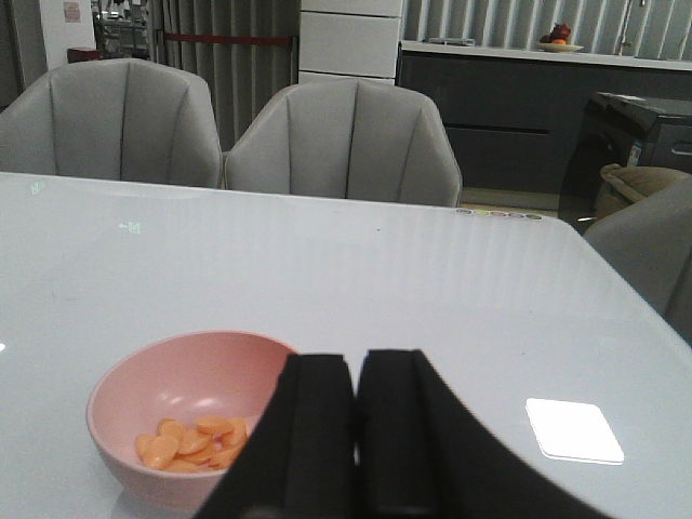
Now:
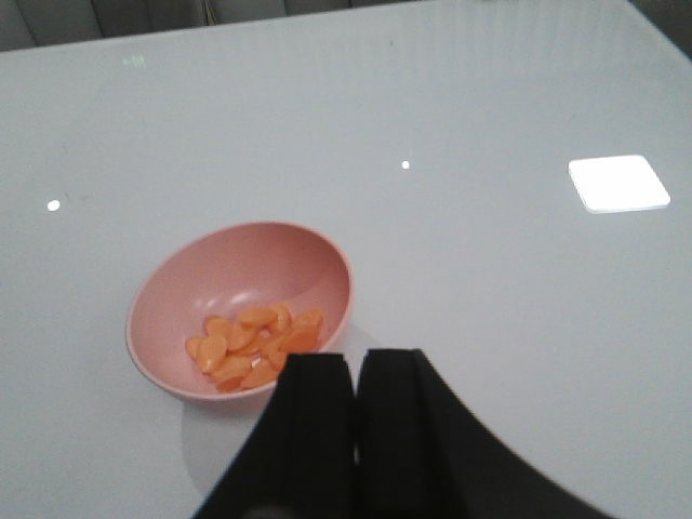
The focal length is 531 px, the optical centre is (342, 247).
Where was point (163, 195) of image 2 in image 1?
[146, 307]
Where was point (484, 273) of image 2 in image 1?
hidden
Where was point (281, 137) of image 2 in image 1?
[268, 280]
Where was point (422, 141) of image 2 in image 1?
[395, 304]
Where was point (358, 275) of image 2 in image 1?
hidden
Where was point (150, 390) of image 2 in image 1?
[85, 482]
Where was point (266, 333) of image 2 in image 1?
[218, 446]
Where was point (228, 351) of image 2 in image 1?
[177, 454]
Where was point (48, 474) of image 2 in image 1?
out of view
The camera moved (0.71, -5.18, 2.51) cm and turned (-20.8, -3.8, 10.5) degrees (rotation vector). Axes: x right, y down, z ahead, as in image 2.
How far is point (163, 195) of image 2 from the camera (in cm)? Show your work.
In image 1: (146, 307)
Lens distortion: small
Without the rotation = (146, 307) rotated by (20.8, 3.8, -10.5) degrees = (179, 145)
Disparity in y = 145 - 195 = -50 px
Pixels from centre = 145 - 247 = -102 px
Depth = (focal length * move down - pixels from centre * move ahead) / disparity = (531 * (-5.18) - (-102) * 2.51) / (-50) = (-2750.58 - (-256.02)) / (-50) = -2494.56 / (-50) = 49.9 cm
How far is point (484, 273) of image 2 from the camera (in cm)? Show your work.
In image 1: hidden, so can't triangulate
Depth: about 38.0 cm
